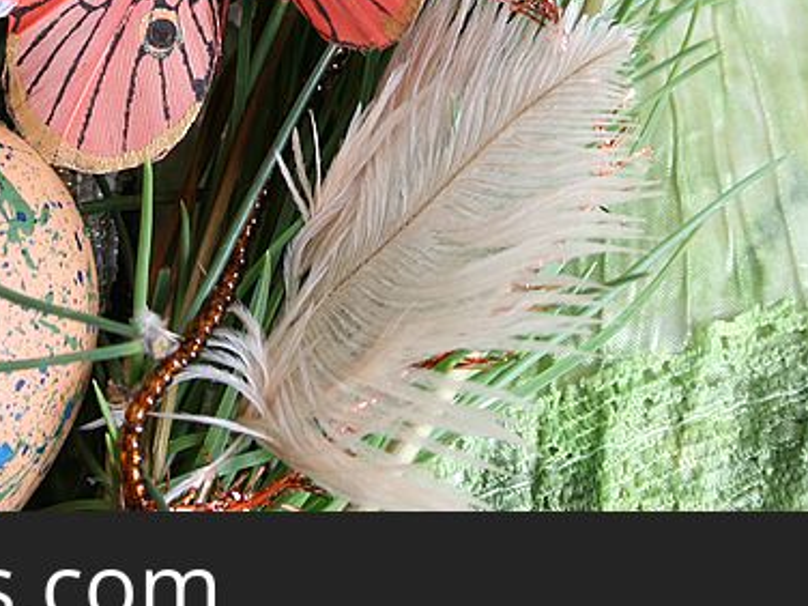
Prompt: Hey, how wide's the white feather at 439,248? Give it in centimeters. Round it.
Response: 3 centimeters

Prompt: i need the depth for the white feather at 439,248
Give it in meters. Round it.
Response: 0.25 meters

